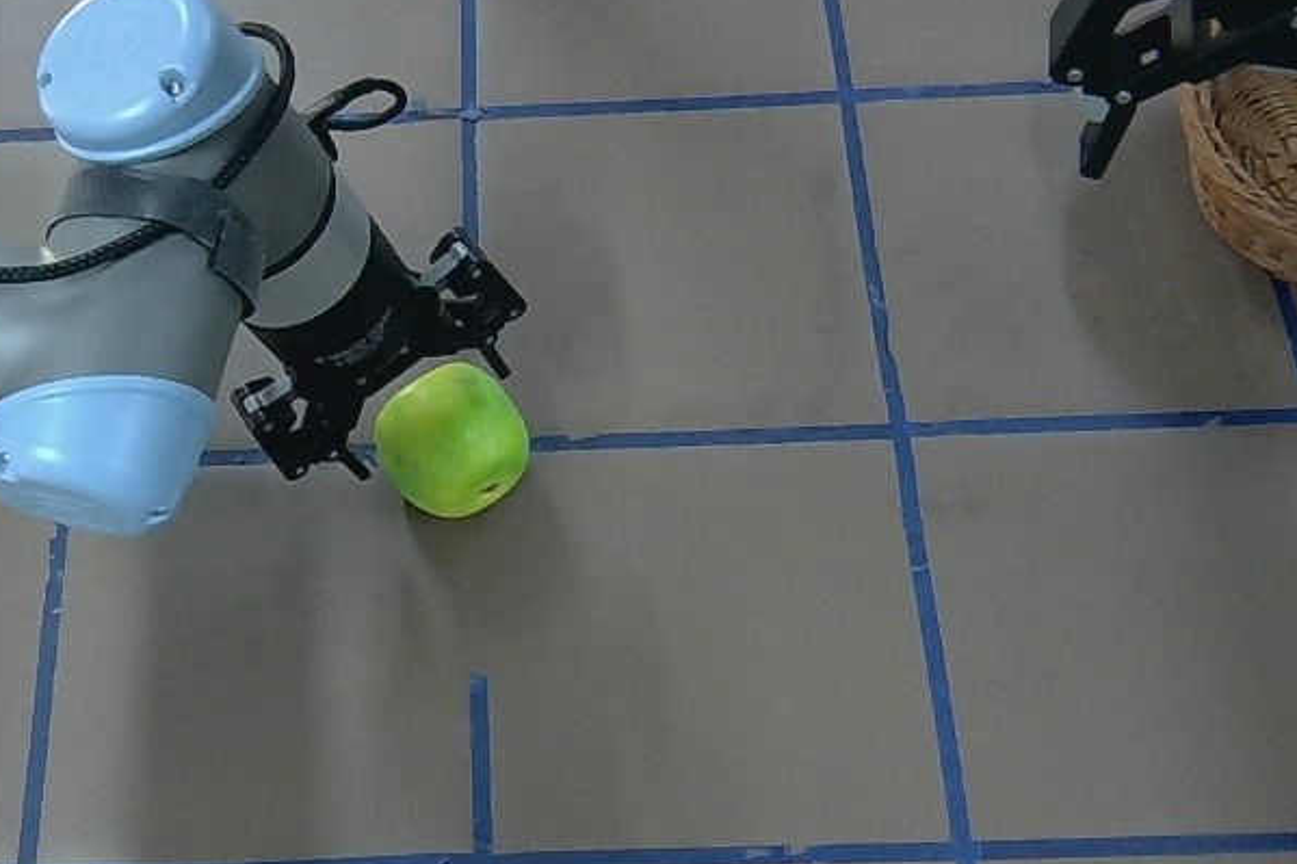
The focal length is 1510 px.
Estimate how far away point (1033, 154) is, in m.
0.945
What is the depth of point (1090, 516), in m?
0.844
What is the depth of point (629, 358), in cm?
90.3
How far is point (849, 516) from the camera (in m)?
0.855
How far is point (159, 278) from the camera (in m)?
0.526
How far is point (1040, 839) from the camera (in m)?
0.776
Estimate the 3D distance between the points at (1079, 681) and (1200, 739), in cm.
6.7
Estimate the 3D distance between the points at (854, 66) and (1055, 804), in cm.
48.4
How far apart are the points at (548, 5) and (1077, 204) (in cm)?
36.2
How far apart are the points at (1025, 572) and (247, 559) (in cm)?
43.4
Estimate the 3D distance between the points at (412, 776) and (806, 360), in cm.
33.8
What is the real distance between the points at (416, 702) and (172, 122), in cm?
39.5
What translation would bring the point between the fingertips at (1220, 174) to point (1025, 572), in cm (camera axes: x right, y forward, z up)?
4.1, 29.0, -16.3
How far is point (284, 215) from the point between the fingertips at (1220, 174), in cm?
34.4
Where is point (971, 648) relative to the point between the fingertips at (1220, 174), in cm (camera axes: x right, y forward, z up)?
0.7, 27.8, -20.4
